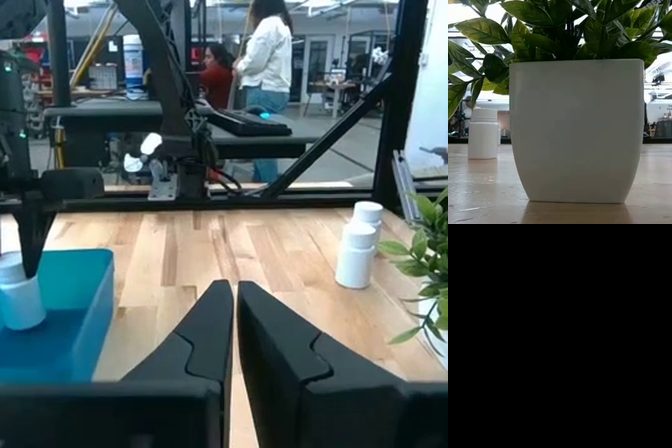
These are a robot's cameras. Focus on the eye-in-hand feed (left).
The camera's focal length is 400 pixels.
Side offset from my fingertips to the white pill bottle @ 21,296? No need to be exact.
left: 18 cm
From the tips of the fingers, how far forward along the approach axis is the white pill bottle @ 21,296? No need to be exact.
25 cm
